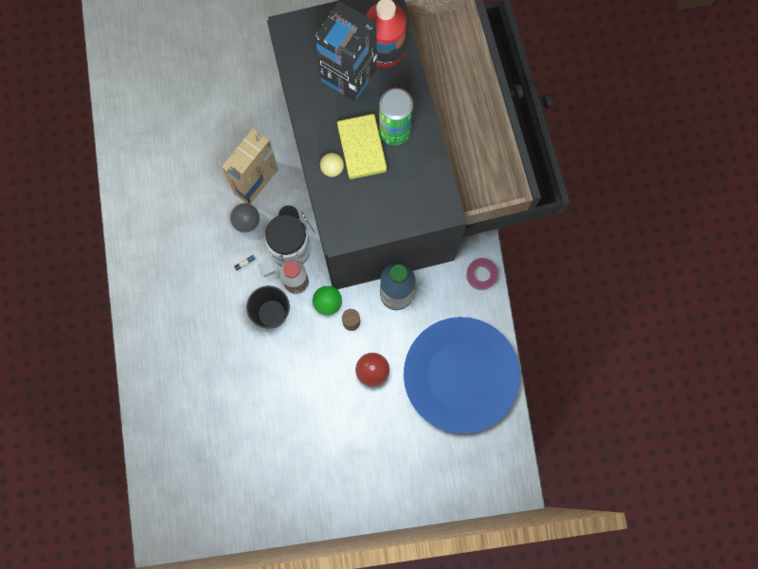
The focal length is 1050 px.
distance between the plate at x=461, y=375 and the cylinder at x=351, y=320 ... 24 centimeters
the ball at x=332, y=164 distance from viewpoint ... 174 centimeters
camera proximity the point at x=5, y=243 vs the cylinder at x=351, y=320 ... The cylinder at x=351, y=320
deeper object, the point at x=330, y=192 vs the point at x=114, y=217 ... The point at x=114, y=217
Euclidean the ball at x=332, y=164–the bottle at x=294, y=277 ... 27 centimeters
distance camera to the bottle at x=294, y=277 ... 192 centimeters
the plate at x=461, y=375 distance from viewpoint ... 199 centimeters
